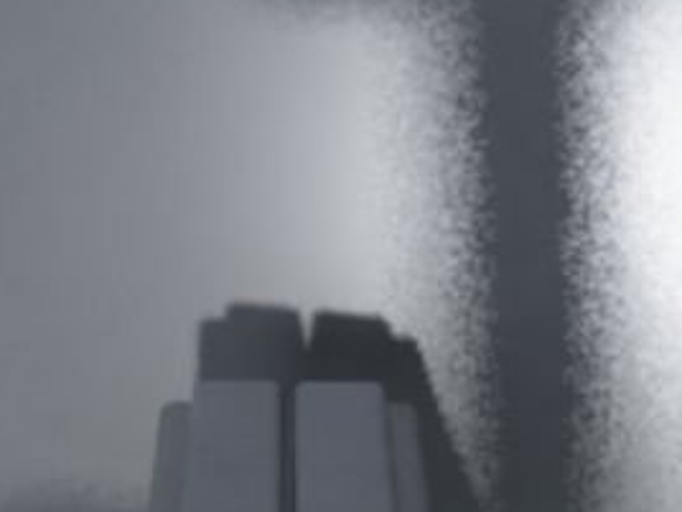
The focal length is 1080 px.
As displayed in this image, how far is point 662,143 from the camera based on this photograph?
0.10 meters

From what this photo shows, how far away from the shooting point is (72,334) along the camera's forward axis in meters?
0.11

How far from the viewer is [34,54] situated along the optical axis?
0.11 m

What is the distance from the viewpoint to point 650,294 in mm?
102

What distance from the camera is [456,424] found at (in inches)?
4.25
